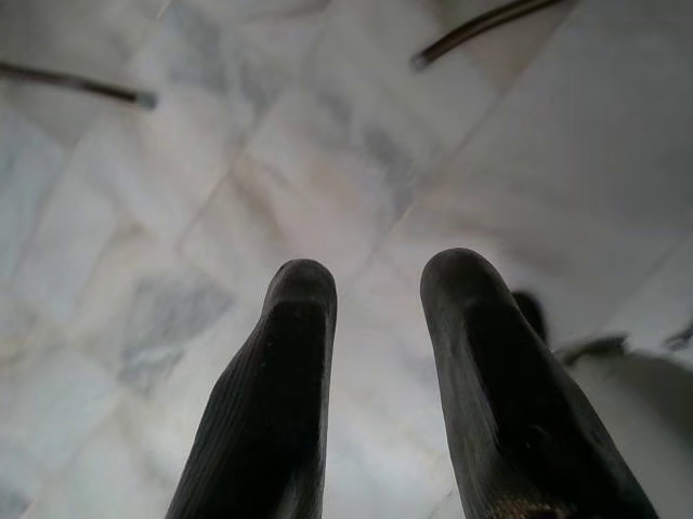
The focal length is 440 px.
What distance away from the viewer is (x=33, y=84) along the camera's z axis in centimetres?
85.4

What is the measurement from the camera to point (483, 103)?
651 mm

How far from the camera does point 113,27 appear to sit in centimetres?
82.6

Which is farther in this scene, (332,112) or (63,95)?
(63,95)

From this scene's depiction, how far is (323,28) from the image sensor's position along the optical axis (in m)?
0.698

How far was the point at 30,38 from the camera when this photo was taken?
863 millimetres

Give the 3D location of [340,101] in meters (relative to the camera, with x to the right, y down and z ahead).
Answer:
(-0.012, -0.244, 0.689)

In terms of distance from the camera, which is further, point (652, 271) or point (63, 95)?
point (63, 95)

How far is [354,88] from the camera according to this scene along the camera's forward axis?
0.685 metres

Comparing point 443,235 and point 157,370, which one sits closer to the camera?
point 443,235

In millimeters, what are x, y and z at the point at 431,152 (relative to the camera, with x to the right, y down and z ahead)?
(124, -158, 664)

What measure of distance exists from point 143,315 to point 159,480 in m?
0.292

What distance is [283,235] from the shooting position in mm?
709

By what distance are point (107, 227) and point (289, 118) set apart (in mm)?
384

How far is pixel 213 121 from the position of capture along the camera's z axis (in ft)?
2.414

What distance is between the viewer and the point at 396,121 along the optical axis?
673 millimetres

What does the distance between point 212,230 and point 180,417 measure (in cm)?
32.6

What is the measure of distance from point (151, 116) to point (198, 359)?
431 millimetres

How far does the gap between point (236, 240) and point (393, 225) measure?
25.6cm

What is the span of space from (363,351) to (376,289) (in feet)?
0.327

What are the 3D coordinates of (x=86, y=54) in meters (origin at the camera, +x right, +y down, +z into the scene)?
(-0.494, -0.386, 0.838)
